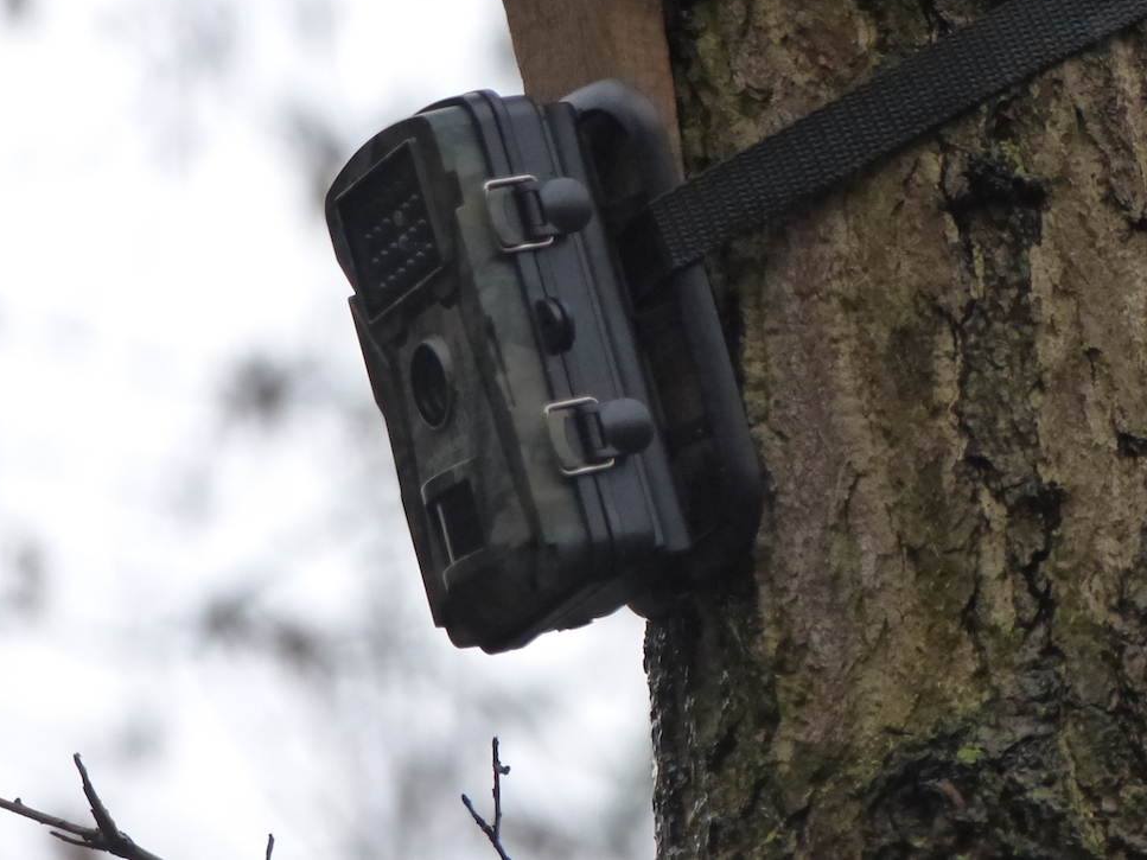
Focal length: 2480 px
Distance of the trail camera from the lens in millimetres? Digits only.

587

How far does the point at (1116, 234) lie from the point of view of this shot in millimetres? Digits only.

567

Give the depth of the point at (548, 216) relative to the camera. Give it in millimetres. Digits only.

596

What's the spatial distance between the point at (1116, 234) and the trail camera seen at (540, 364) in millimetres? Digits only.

138

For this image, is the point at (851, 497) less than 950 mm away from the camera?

yes

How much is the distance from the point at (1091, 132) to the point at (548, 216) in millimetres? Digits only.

130

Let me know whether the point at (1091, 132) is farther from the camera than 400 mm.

yes

